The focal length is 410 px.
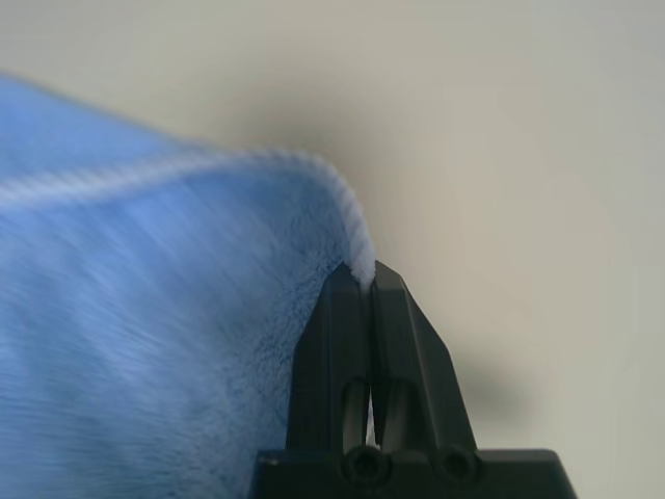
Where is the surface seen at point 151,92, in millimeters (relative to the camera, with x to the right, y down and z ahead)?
(-81, -72, 187)

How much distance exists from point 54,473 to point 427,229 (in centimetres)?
15.8

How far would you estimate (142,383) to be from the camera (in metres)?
0.14

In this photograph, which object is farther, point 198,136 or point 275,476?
point 198,136

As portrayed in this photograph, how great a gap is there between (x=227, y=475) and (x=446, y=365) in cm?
9.1

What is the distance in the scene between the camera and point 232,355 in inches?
5.69

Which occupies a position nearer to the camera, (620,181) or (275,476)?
(275,476)

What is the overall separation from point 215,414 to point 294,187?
0.276ft

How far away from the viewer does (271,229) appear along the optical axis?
0.501 feet

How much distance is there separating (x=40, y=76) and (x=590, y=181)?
249mm

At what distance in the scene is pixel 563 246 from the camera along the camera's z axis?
159mm

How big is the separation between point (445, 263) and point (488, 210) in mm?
28

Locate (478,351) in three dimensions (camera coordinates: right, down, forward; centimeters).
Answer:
(5.8, 3.9, 15.6)

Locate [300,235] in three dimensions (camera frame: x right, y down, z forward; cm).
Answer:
(-1.0, -0.5, 15.0)

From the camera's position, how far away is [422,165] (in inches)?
6.74

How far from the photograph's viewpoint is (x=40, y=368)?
0.14 meters

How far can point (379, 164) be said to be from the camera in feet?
0.57

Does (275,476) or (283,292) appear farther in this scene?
(283,292)

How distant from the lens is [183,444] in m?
0.14

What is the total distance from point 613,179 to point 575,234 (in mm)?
29

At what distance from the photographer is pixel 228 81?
186mm
